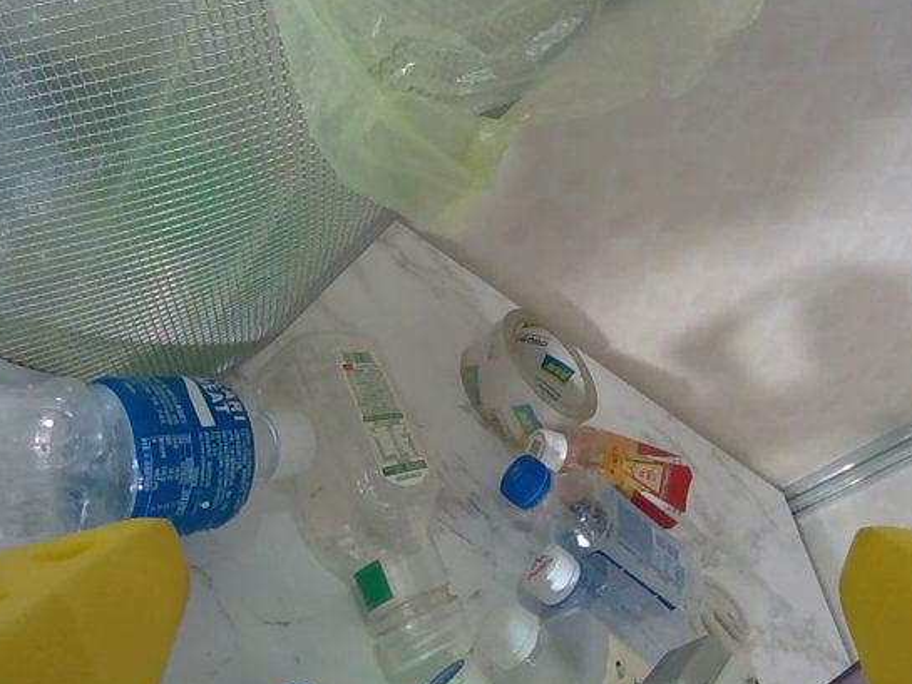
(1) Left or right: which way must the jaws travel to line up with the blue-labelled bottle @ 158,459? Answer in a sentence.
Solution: With respect to the fingers, the blue-labelled bottle @ 158,459 is located on the left.
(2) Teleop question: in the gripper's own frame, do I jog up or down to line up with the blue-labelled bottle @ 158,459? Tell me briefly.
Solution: Go down.
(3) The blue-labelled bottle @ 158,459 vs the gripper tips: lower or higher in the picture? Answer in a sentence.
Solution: The blue-labelled bottle @ 158,459 is higher in the picture.
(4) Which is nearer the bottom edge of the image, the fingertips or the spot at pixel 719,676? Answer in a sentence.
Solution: The spot at pixel 719,676 is closer to the bottom edge than the fingertips.
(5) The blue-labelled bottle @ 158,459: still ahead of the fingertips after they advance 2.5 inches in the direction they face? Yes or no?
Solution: Yes.
